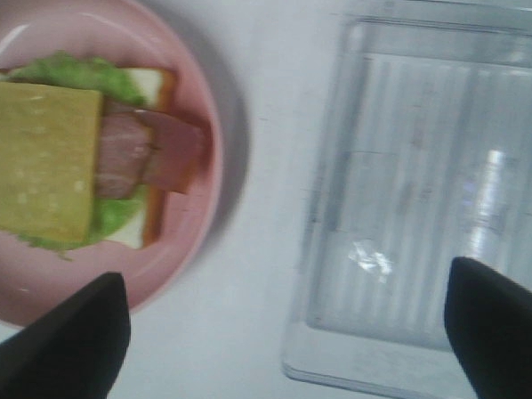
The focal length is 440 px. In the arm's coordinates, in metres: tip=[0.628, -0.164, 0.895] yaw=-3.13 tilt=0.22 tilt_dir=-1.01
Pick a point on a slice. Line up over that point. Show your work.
Slice: at (44, 173)
Spot straight below the gripper: (302, 187)
Error right in the image ≈ -0.150 m
Error up in the image ≈ 0.010 m
Image right, in the arm's axes = (cos(yaw), sin(yaw)) = (cos(-3.13), sin(-3.13)) = (-1.000, -0.012)
Image up, in the arm's axes = (-sin(yaw), cos(yaw)) = (0.012, -1.000)
Move = error right · image right + error up · image up = -0.150 · (-1.000, -0.012) + 0.010 · (0.012, -1.000) = (0.150, -0.008) m
Goal = tip + move = (0.628, -0.164) + (0.150, -0.008) = (0.778, -0.172) m
Distance to move = √(0.150² + (-0.008)²) = 0.150 m
Lined up before moving (within 0.02 m)? 0.150 ≥ 0.02, so no
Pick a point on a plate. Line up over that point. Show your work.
Plate: at (87, 20)
Spot straight below the gripper: (302, 187)
Error right in the image ≈ -0.135 m
Error up in the image ≈ 0.101 m
Image right, in the arm's axes = (cos(yaw), sin(yaw)) = (cos(-3.13), sin(-3.13)) = (-1.000, -0.012)
Image up, in the arm's axes = (-sin(yaw), cos(yaw)) = (0.012, -1.000)
Move = error right · image right + error up · image up = -0.135 · (-1.000, -0.012) + 0.101 · (0.012, -1.000) = (0.136, -0.099) m
Goal = tip + move = (0.628, -0.164) + (0.136, -0.099) = (0.764, -0.263) m
Distance to move = √(0.136² + (-0.099)²) = 0.168 m
Lined up before moving (within 0.02 m)? 0.168 ≥ 0.02, so no
